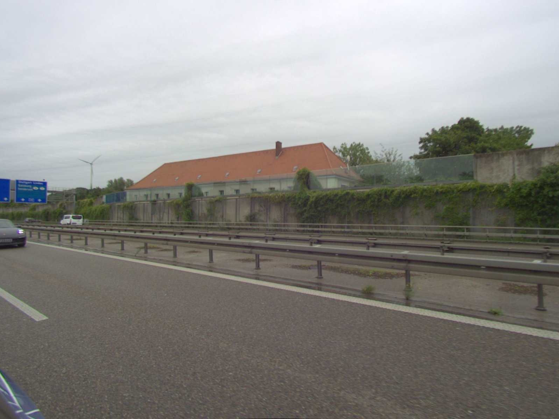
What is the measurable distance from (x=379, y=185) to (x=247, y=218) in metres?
16.5

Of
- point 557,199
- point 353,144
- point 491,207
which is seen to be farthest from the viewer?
point 353,144

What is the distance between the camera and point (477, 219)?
80.5 feet

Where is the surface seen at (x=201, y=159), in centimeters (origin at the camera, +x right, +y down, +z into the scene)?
(-1425, -886, 6385)

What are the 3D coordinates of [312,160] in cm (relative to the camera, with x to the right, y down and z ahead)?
(456, -651, 4771)

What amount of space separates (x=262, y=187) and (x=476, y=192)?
29.5 metres

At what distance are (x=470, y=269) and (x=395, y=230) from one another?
23969mm

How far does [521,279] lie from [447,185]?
73.8 ft

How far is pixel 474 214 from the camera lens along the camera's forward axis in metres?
24.5

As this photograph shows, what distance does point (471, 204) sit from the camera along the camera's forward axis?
80.0 ft

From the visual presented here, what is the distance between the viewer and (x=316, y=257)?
7380mm

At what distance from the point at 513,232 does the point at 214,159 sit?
159 ft

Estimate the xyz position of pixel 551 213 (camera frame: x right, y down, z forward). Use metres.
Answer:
(16.66, 0.25, 21.33)

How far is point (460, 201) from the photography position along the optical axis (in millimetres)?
24946

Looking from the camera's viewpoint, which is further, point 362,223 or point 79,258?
point 362,223

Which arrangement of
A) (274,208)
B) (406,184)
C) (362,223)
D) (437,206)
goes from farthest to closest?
(274,208) → (362,223) → (406,184) → (437,206)

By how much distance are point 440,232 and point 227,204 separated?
2550cm

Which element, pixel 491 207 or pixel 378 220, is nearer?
pixel 491 207

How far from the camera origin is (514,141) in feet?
142

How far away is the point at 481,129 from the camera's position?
112 ft

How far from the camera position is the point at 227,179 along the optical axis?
54.3 m

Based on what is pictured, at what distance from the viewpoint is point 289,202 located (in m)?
35.7

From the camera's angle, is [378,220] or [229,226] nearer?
[378,220]
